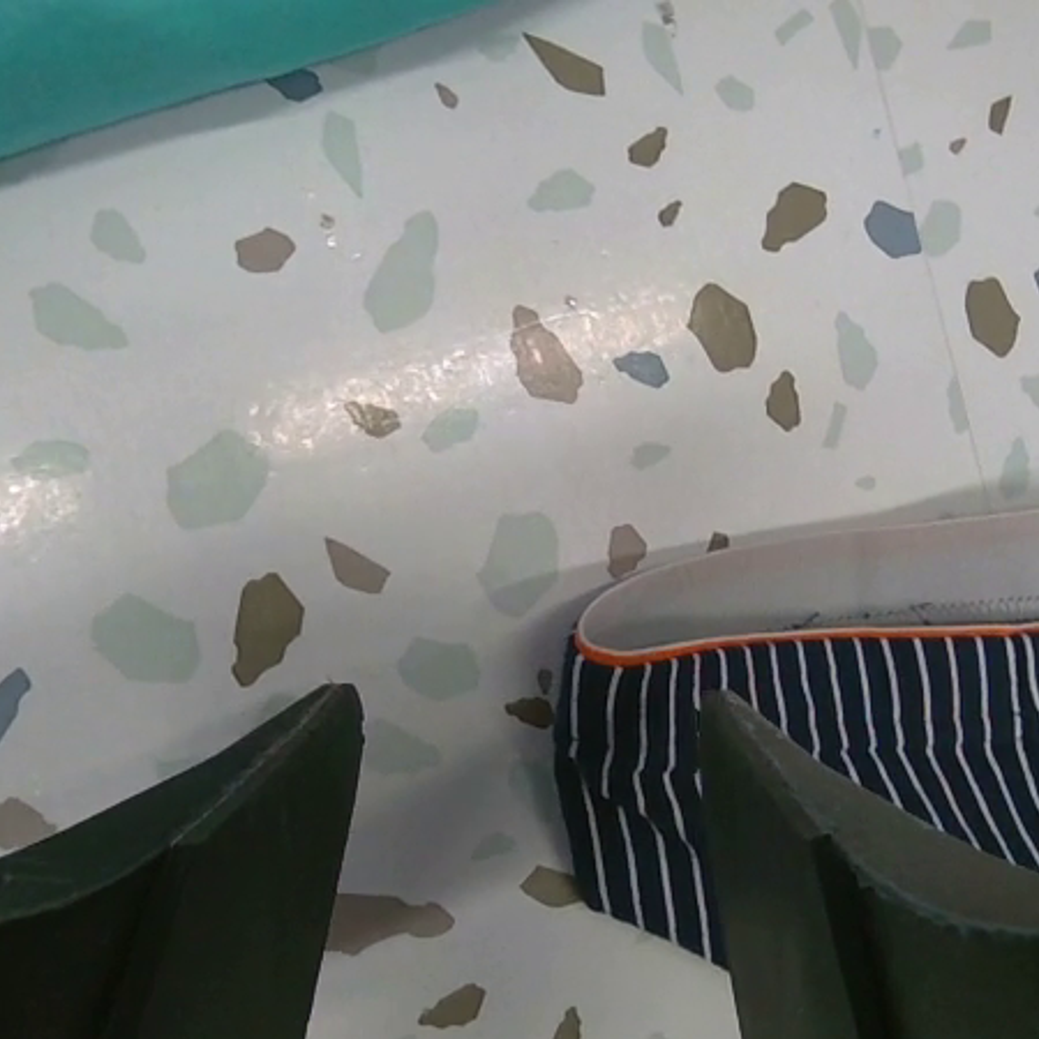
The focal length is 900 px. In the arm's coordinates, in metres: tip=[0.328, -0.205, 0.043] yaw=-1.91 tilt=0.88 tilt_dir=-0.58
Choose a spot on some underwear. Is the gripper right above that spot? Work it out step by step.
Underwear: at (933, 739)
Spot straight below the gripper: (491, 685)
Offset right in the picture ≈ 0.092 m
Offset up in the picture ≈ -0.013 m
Picture right, in the arm's axes = (cos(yaw), sin(yaw)) = (cos(-1.91), sin(-1.91)) = (-0.333, -0.943)
Picture up, in the arm's axes = (-sin(yaw), cos(yaw)) = (0.943, -0.333)
Move = offset right * picture right + offset up * picture up = 0.092 * (-0.333, -0.943) + (-0.013) * (0.943, -0.333) = (-0.043, -0.082) m
Goal = tip + move = (0.328, -0.205) + (-0.043, -0.082) = (0.285, -0.287) m
Distance to move = sqrt((-0.043)^2 + (-0.082)^2) = 0.093 m
Lined up (within 0.02 m)? 0.093 >= 0.02, so no
